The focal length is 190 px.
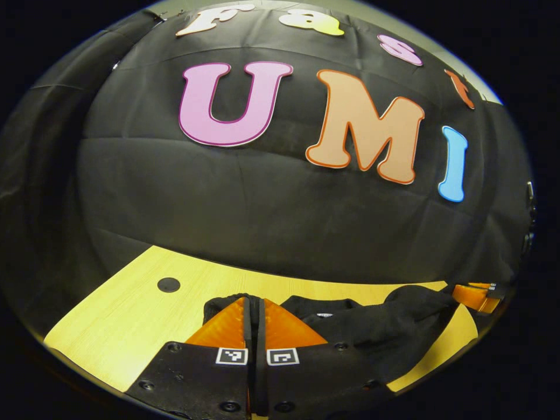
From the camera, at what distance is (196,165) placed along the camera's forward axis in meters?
0.408

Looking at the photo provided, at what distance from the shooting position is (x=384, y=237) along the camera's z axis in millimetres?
472

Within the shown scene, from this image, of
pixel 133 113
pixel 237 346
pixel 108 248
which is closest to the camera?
pixel 237 346

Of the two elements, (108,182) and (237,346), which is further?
(108,182)

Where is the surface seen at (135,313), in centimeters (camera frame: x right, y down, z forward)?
(-25.2, 21.5, 20.2)

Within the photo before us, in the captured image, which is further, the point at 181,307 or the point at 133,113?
the point at 133,113

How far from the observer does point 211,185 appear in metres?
0.424

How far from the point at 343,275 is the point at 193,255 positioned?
458mm

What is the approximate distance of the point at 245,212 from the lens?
1.474 ft

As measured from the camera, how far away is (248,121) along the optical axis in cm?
38.4

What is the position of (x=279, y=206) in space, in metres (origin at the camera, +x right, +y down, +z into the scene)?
(0.000, -0.009, 0.449)

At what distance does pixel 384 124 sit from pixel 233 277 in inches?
23.00

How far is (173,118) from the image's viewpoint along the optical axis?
1.220 feet

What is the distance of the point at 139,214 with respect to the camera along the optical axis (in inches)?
16.87

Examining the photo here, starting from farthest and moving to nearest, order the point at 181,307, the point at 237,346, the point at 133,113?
the point at 133,113
the point at 181,307
the point at 237,346

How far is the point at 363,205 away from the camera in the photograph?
0.457 m

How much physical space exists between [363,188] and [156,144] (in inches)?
22.13

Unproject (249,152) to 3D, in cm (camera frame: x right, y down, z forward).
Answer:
(-6.7, -15.2, 40.5)

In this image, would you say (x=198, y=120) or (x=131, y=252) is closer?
(x=198, y=120)

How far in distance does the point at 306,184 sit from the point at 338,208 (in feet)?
0.361

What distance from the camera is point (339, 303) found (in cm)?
36.9

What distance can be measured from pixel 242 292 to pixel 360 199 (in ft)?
1.269

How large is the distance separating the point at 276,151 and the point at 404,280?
641mm
